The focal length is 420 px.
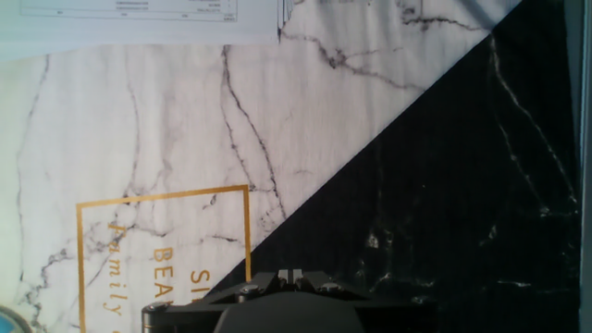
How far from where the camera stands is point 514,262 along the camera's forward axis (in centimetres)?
42.3

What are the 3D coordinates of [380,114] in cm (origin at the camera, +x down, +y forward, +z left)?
(-4.9, 42.1, -8.2)

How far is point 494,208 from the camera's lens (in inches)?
16.58

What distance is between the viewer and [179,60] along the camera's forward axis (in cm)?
42.2

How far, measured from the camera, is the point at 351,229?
0.424 meters

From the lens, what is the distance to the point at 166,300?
16.74 inches

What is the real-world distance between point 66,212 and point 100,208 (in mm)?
35

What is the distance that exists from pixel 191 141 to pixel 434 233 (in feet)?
0.863

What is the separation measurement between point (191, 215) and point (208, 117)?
10.1cm

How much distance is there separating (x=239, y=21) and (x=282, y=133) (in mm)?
120

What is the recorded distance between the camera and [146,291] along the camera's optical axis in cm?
42.6

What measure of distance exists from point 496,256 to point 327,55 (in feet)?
0.867

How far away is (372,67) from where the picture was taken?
1.377 ft

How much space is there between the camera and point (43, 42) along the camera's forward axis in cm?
42.2

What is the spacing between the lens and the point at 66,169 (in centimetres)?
42.5

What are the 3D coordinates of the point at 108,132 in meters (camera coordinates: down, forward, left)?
(-0.030, 0.425, 0.192)

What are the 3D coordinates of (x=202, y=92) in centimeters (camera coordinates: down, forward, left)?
(-7.1, 42.2, 9.8)

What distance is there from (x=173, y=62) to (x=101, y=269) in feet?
0.729
